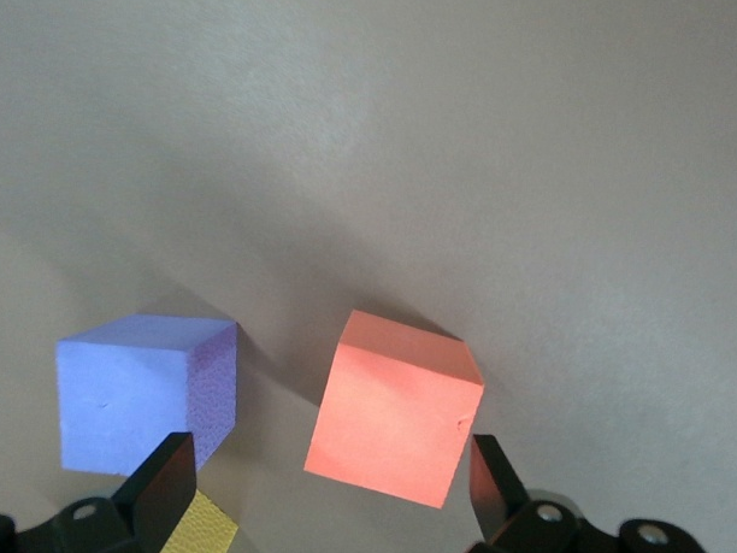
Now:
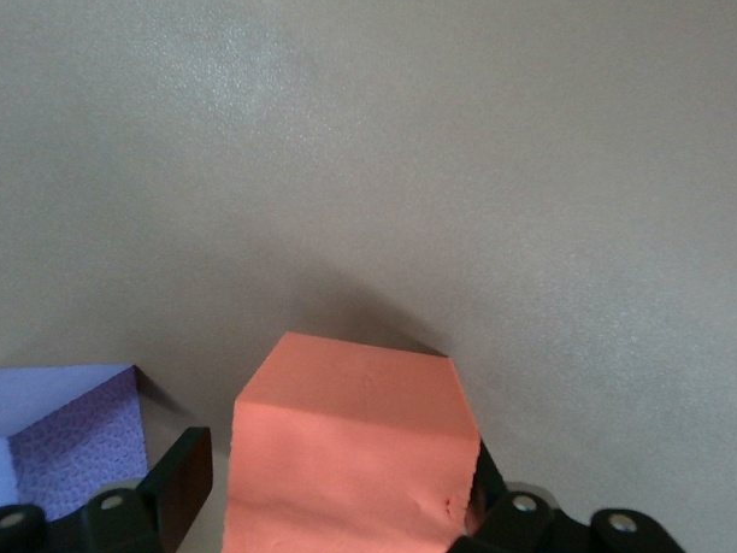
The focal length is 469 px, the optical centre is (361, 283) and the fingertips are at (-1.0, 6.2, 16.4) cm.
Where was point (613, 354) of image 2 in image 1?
[574, 350]
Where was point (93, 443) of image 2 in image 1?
[215, 369]
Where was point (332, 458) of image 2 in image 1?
[392, 384]
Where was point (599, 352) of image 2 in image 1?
[564, 347]
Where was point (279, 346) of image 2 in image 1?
[352, 316]
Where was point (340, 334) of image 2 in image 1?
[389, 316]
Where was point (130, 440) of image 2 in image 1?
[230, 373]
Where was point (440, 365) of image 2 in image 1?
[457, 344]
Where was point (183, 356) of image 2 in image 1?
[272, 319]
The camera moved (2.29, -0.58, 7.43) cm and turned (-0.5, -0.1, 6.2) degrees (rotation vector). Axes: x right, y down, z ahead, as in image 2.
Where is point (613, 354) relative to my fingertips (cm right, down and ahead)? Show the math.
Match in image 1: (574, 350)
Lens distortion: small
Without the rotation = (574, 350) rotated by (0.5, 0.1, -6.2) degrees = (581, 322)
Disparity in x = 581 - 613 = -32 px
Pixels from centre = 581 - 361 = 220 px
Depth = (focal length · move right - pixels from centre · move ahead) / disparity = (469 · 2.29 - 220 · 7.43) / (-32) = (1074.01 - 1634.6) / (-32) = -560.59 / (-32) = 17.5 cm
Right of the camera = (x - centre x) · depth / focal length = (613 - 361) · 17.5 / 469 = 9.4 cm
Down from the camera = (y - centre y) · depth / focal length = (354 - 283) · 17.5 / 469 = 2.6 cm
Offset = (right, down, depth) - fingertips = (9.4, 2.6, 17.5) - (-1.0, 6.2, 16.4) = (10.4, -3.6, 1.1) cm
Is that point where the fingertips would close? no
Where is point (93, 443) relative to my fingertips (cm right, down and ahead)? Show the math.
Match in image 1: (215, 369)
Lens distortion: small
Without the rotation = (215, 369) rotated by (0.5, 0.1, -6.2) degrees = (226, 380)
Disparity in x = 226 - 93 = 133 px
Pixels from centre = 226 - 361 = -135 px
Depth = (focal length · move right - pixels from centre · move ahead) / disparity = (469 · 2.29 - (-135) · 7.43) / 133 = (1074.01 - (-1003.05)) / 133 = 2077.06 / 133 = 15.6 cm
Right of the camera = (x - centre x) · depth / focal length = (93 - 361) · 15.6 / 469 = -8.9 cm
Down from the camera = (y - centre y) · depth / focal length = (443 - 283) · 15.6 / 469 = 5.3 cm
Offset = (right, down, depth) - fingertips = (-8.9, 5.3, 15.6) - (-1.0, 6.2, 16.4) = (-7.9, -0.9, -0.8) cm
Is that point where the fingertips would close? no
